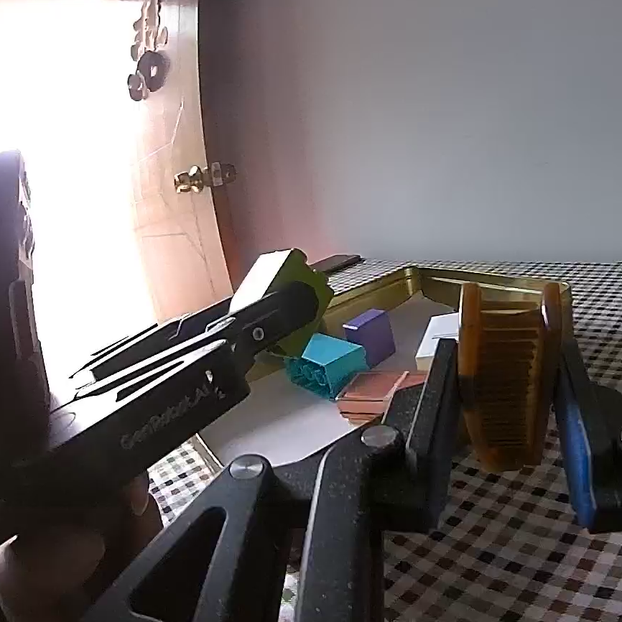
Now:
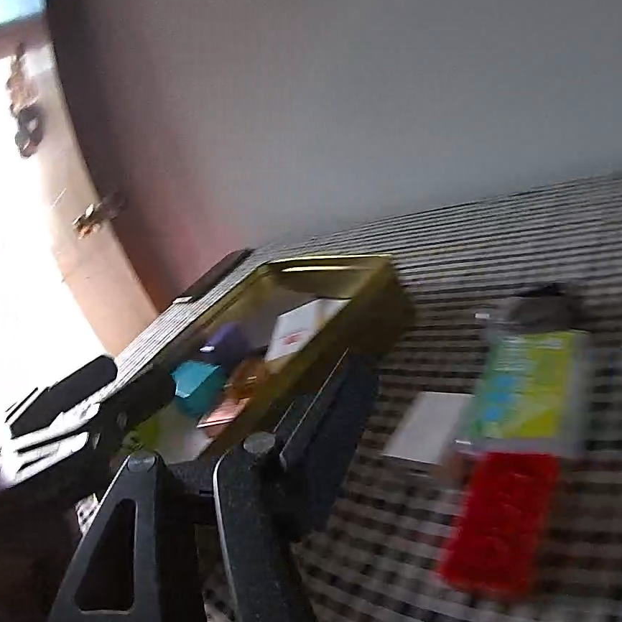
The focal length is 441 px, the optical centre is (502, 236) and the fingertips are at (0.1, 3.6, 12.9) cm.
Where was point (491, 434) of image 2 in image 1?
out of view
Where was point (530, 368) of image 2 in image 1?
out of view
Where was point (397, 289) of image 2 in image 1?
[568, 314]
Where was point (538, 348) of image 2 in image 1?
out of view
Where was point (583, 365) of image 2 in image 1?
out of view
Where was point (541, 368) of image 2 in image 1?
out of view
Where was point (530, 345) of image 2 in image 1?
out of view
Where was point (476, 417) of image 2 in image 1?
out of view
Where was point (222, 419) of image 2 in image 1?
[365, 398]
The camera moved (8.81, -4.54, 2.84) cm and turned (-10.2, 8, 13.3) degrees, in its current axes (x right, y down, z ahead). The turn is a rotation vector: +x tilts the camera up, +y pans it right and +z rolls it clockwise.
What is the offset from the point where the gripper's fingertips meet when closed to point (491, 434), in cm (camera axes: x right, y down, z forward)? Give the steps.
Match in image 1: out of view, so can't triangulate
Estimated depth ≈ 17.8 cm
Right of the camera ≈ -0.5 cm
Down from the camera ≈ 8.6 cm
From the fingertips = (right, down, depth) − fingertips = (-0.5, 8.6, 17.8) − (0.1, 3.6, 12.9) = (-0.6, 5.0, 4.9) cm
Between the fingers? no
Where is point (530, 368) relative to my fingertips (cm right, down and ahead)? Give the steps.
Match in image 1: out of view, so can't triangulate
Estimated depth ≈ 20.7 cm
Right of the camera ≈ 1.3 cm
Down from the camera ≈ 6.4 cm
From the fingertips = (right, down, depth) − fingertips = (1.3, 6.4, 20.7) − (0.1, 3.6, 12.9) = (1.2, 2.8, 7.8) cm
Between the fingers? no
